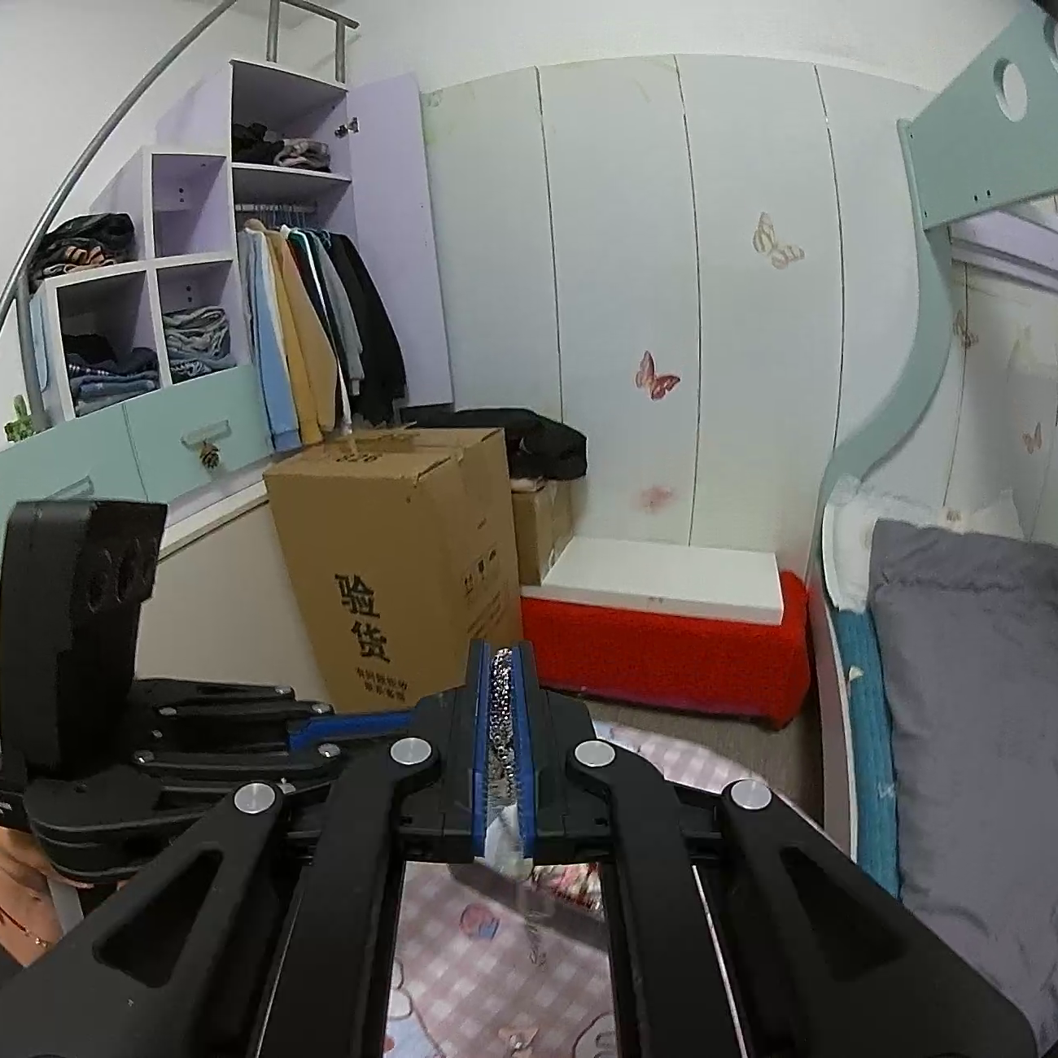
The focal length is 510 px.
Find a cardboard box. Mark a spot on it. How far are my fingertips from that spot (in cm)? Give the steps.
Where the fingertips would meet: pixel (501, 668), depth ≈ 12.9 cm
Cardboard box: pixel (396, 534), depth ≈ 89.5 cm
Ahead = object depth - fingertip depth = 89.5 - 12.9 = 76.6 cm
Right of the fingertips ≈ -18.1 cm
Down from the fingertips ≈ -2.8 cm
Straight-line distance = √(ahead² + right² + down²) = √(76.6² + (-18.1)² + (-2.8)²) = 78.8 cm
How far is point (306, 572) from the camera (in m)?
1.072
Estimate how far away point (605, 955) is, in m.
0.240
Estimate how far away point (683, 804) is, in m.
0.071
